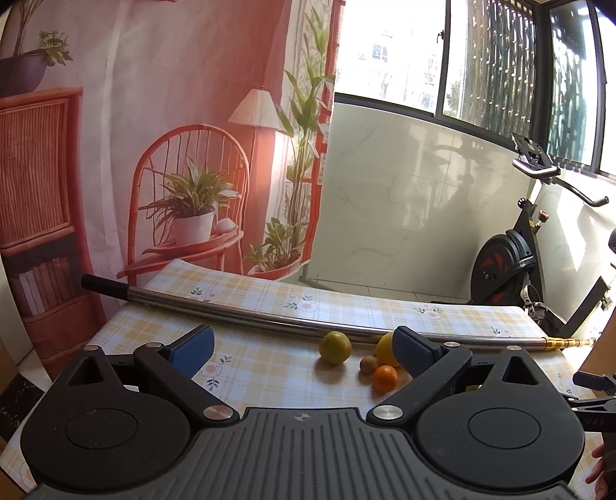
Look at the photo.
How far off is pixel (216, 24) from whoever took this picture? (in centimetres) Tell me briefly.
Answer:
Roughly 54.4 centimeters.
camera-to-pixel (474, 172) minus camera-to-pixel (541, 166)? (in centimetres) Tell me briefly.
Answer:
About 43.6 centimeters further away.
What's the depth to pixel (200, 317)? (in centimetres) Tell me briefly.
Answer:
I'd say 45.5 centimeters.
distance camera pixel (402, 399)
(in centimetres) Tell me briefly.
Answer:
Close to 6.6 centimeters.
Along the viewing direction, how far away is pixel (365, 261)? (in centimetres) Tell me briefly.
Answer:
159.0 centimeters, roughly.
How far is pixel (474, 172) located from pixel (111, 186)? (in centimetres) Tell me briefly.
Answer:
165.4 centimeters
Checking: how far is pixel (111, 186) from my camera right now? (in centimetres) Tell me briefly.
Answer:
About 51.7 centimeters.
